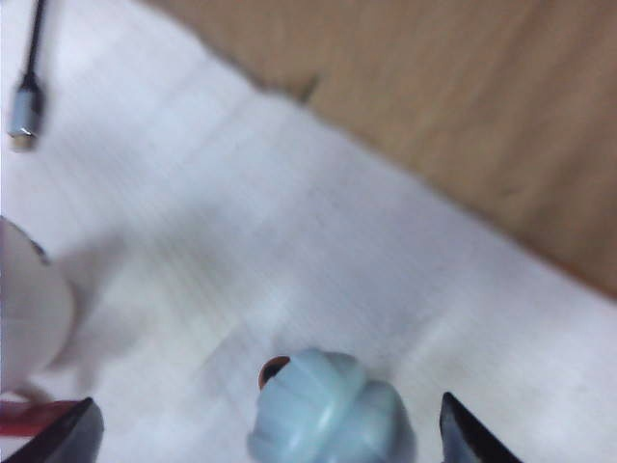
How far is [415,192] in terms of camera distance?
6.91 inches

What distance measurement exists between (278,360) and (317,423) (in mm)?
50

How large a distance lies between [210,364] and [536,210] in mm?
136

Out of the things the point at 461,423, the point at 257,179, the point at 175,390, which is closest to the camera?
the point at 461,423

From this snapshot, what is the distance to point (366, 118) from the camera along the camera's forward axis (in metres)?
0.185

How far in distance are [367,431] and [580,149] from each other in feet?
0.452

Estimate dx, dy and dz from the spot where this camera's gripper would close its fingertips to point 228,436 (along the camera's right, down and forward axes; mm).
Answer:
(-21, 35, 58)

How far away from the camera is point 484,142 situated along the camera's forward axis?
0.176 m

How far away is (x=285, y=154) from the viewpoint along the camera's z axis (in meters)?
0.184

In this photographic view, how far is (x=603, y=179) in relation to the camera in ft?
0.550

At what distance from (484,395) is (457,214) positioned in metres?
0.066

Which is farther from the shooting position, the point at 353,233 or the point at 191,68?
the point at 191,68

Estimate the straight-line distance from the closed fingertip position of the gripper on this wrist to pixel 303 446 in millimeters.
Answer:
17

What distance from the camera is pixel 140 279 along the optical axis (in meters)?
0.173

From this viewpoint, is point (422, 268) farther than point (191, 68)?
No

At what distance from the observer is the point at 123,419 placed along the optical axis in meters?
0.158

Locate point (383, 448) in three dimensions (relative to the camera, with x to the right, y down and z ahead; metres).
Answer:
(0.017, 0.052, 0.105)

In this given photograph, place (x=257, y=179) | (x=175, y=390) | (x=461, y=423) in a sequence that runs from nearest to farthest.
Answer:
(x=461, y=423)
(x=175, y=390)
(x=257, y=179)

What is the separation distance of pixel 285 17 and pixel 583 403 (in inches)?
7.73

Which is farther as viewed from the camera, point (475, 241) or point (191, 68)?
point (191, 68)

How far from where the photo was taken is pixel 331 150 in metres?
0.183

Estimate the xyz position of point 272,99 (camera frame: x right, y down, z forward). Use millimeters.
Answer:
(-18, -57, 192)

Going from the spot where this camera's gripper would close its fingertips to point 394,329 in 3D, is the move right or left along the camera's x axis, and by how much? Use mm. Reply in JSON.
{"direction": "right", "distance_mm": 38}

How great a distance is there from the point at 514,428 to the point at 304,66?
0.538 feet

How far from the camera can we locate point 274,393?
0.363 feet

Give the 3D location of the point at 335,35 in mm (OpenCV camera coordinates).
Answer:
(10, -88, 198)

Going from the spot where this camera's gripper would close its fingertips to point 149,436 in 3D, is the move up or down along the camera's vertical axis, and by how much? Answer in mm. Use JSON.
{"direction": "down", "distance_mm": 36}
